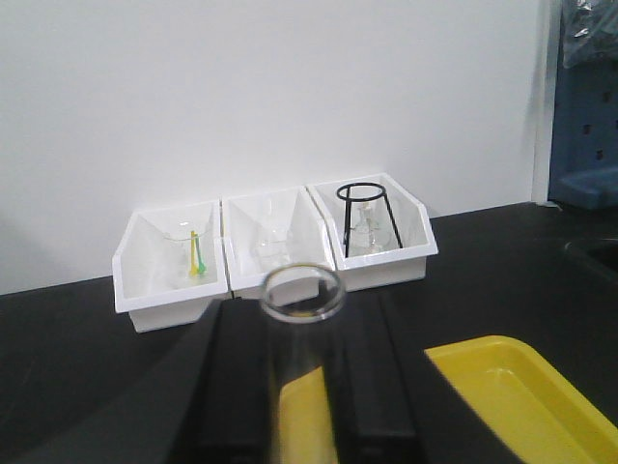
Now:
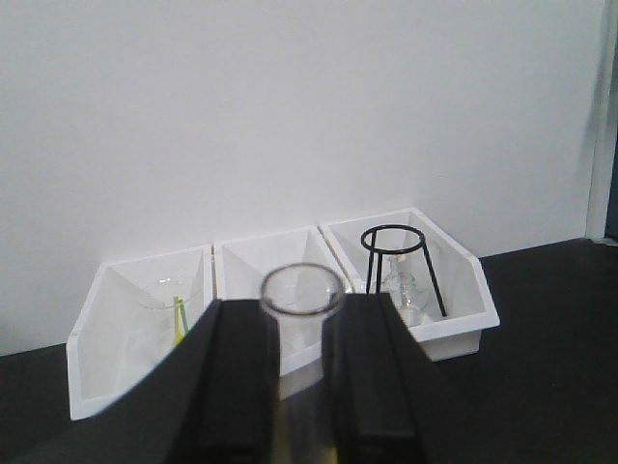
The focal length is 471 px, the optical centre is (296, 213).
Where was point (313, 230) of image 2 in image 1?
[301, 189]
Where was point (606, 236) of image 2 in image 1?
[548, 200]
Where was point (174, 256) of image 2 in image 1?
[190, 208]
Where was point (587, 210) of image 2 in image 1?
[532, 178]
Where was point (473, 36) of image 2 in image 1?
[429, 32]
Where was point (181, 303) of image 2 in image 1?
[196, 236]
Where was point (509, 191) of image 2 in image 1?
[464, 161]
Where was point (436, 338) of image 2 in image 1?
[391, 262]
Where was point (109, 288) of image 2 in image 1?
[140, 229]
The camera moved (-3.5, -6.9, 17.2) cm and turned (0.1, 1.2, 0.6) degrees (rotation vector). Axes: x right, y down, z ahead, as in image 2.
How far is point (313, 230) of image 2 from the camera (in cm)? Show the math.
In image 1: (301, 189)
Lens distortion: small
With the camera's turn undone = (301, 189) rotated by (-0.1, -1.2, -0.6) degrees = (291, 190)
Disparity in y = 190 - 230 = -40 px
Pixels from centre = 190 - 213 = -23 px
Depth = (focal length * move down - pixels from centre * move ahead) / disparity = (471 * (-6.9) - (-23) * 17.2) / (-40) = (-3249.9 - (-395.6)) / (-40) = -2854.3 / (-40) = 71.4 cm
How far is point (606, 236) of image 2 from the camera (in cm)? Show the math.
In image 1: (548, 200)
Lens distortion: small
With the camera's turn undone = (548, 200) rotated by (-0.1, -1.2, -0.6) degrees = (535, 198)
Disparity in x = 535 - 606 = -71 px
Pixels from centre = 535 - 296 = 239 px
Depth = (focal length * move right - pixels from centre * move ahead) / disparity = (471 * (-3.5) - 239 * 17.2) / (-71) = (-1648.5 - 4110.8) / (-71) = -5759.3 / (-71) = 81.1 cm
